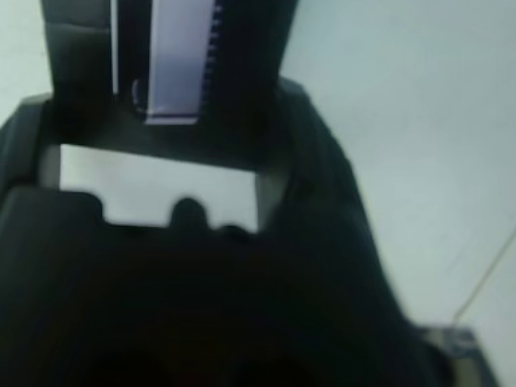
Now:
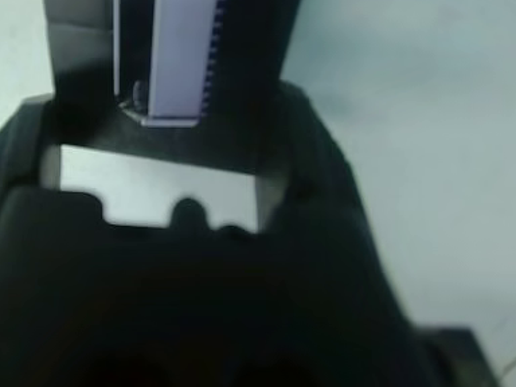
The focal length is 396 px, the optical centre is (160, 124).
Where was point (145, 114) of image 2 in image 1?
moved
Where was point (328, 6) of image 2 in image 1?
out of view
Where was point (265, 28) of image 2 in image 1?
on the gripper
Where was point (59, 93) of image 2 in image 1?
on the gripper
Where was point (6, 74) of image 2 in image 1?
out of view
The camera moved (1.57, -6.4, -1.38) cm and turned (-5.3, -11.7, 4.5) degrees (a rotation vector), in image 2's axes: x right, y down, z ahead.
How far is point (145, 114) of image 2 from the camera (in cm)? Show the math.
Match in image 1: it moved, so can't triangulate
Estimated depth ≈ 10.0 cm
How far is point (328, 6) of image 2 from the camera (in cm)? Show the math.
Match in image 1: out of view, so can't triangulate
Estimated depth ≈ 13.2 cm
